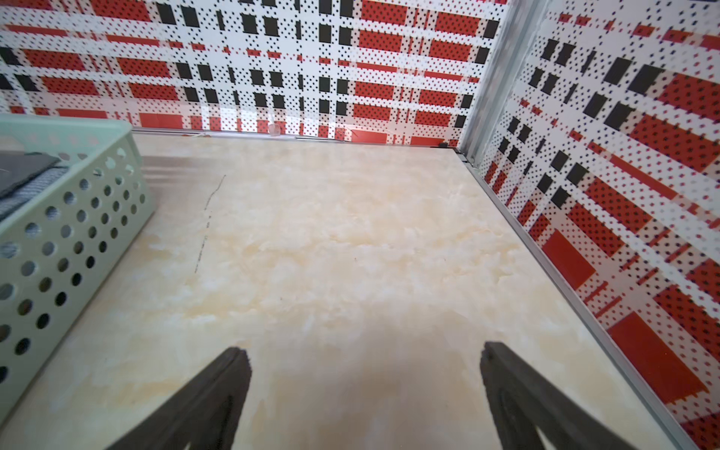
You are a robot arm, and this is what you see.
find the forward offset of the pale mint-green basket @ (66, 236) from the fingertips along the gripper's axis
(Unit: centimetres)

8.7 centimetres.

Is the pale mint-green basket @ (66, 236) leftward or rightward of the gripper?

Left.

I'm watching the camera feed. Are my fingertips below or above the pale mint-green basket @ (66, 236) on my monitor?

Below.

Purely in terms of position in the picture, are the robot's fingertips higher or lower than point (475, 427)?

Higher.

